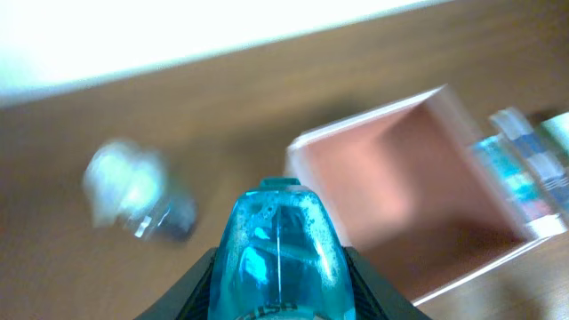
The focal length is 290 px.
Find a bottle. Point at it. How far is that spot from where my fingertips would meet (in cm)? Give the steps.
Where the fingertips would meet: pixel (282, 262), depth ≈ 9.5 cm
Bottle: pixel (281, 276), depth ≈ 6.9 cm
Ahead = object depth - fingertip depth = 6.9 - 9.5 = -2.6 cm
Right of the fingertips ≈ 0.0 cm
Down from the fingertips ≈ -0.6 cm
Total distance = √(ahead² + right² + down²) = √((-2.6)² + 0.0² + (-0.6)²) = 2.7 cm
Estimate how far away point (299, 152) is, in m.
0.327
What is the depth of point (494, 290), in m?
0.355
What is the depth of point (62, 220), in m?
0.368
